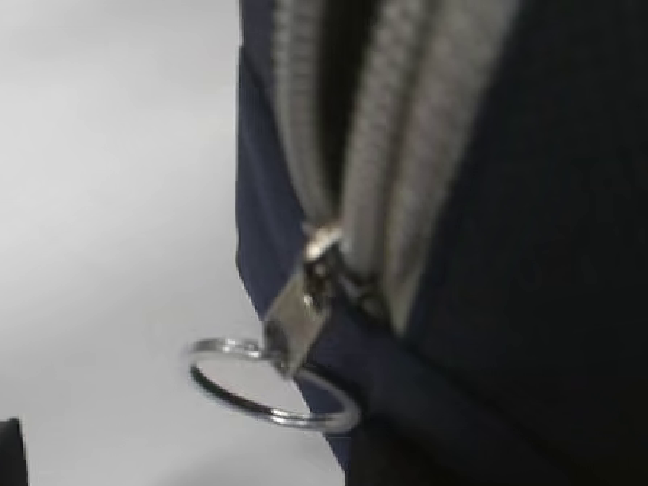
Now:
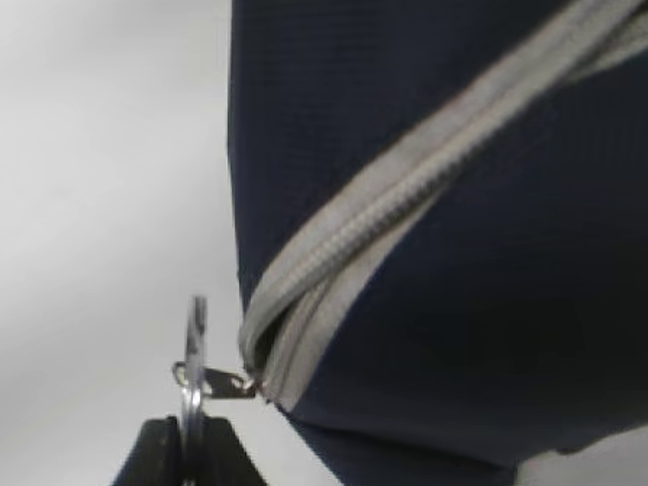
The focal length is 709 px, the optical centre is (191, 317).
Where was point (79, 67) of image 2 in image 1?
[38, 38]
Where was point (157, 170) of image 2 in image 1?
[122, 158]
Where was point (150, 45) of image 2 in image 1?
[130, 20]
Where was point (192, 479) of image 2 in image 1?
on the gripper
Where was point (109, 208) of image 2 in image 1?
[52, 199]
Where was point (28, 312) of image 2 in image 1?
out of view
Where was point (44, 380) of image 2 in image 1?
out of view
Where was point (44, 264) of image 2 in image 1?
out of view
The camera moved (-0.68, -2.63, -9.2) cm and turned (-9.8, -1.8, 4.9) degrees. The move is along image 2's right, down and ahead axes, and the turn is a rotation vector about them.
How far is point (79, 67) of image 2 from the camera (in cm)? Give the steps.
Match in image 1: (38, 38)
Lens distortion: small
Corrected for the turn = (38, 38) rotated by (9.8, 1.8, -4.9) degrees = (19, -96)
Disparity in y = -96 - 67 = -163 px
Pixels from centre = -96 - 317 = -413 px
Depth = (focal length * move down - pixels from centre * move ahead) / disparity = (709 * (-2.63) - (-413) * (-9.2)) / (-163) = (-1864.67 - 3799.6) / (-163) = -5664.27 / (-163) = 34.8 cm
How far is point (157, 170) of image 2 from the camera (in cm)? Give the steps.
Match in image 1: (122, 158)
Lens distortion: small
Corrected for the turn = (122, 158) rotated by (9.8, 1.8, -4.9) degrees = (122, 31)
Disparity in y = 31 - 170 = -139 px
Pixels from centre = 31 - 317 = -286 px
Depth = (focal length * move down - pixels from centre * move ahead) / disparity = (709 * (-2.63) - (-286) * (-9.2)) / (-139) = (-1864.67 - 2631.2) / (-139) = -4495.87 / (-139) = 32.3 cm
